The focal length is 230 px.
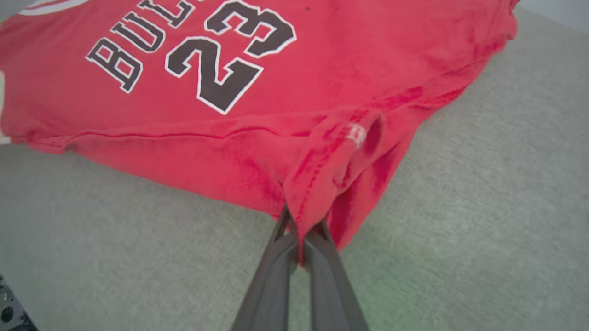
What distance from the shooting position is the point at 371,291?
12.7 cm

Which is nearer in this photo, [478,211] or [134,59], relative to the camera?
[478,211]

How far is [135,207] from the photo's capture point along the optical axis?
0.155 metres

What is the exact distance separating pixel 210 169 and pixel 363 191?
0.094 m

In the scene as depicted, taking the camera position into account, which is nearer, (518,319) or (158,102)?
(518,319)

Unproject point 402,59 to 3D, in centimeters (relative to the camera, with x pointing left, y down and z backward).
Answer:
(-7.5, -7.3, -15.5)

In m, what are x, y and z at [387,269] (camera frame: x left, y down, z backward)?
(-0.054, 0.060, -0.129)

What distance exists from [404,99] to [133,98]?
19.3 cm

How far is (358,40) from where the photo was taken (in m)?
0.163

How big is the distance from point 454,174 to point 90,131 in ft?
0.828

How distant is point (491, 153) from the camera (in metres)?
0.147

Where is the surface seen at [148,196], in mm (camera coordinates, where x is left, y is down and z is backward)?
(100, 22, -155)

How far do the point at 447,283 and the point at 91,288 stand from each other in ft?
0.747

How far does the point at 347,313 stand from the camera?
0.177ft

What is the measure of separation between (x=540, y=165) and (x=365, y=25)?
0.154 meters

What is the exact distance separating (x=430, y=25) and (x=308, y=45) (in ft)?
0.298

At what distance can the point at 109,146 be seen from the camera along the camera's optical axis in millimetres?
157

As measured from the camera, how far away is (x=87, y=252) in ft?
0.508

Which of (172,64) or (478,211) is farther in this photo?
(172,64)

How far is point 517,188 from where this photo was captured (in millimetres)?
139

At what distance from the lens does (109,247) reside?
0.152m
